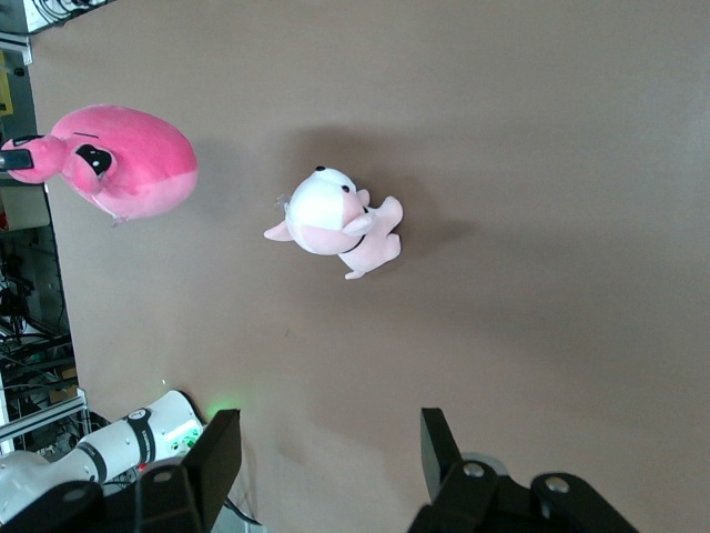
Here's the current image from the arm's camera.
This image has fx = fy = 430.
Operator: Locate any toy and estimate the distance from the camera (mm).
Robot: x=128, y=161, 564 mm
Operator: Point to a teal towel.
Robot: This image doesn't seem to have a teal towel in it.
